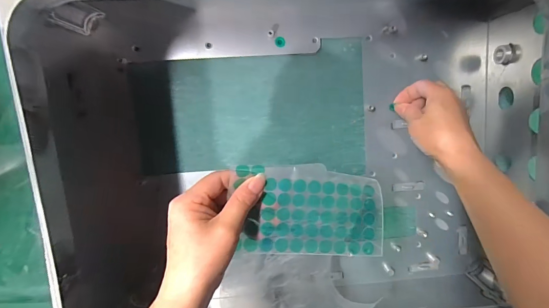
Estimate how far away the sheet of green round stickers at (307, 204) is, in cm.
27.1
